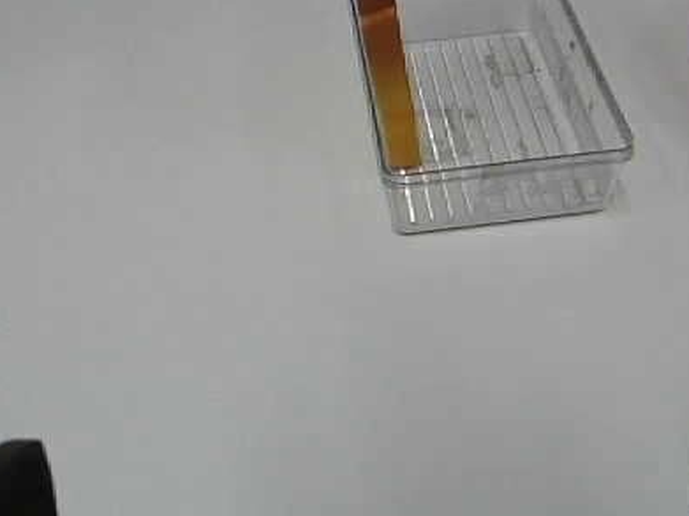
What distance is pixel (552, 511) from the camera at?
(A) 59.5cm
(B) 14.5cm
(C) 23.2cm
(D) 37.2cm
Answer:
D
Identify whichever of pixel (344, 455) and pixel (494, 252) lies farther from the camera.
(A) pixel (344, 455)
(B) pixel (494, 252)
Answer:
B
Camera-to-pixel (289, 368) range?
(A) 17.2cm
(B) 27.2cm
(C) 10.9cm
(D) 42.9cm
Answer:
D
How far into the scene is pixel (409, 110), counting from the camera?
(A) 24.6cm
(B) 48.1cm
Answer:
B
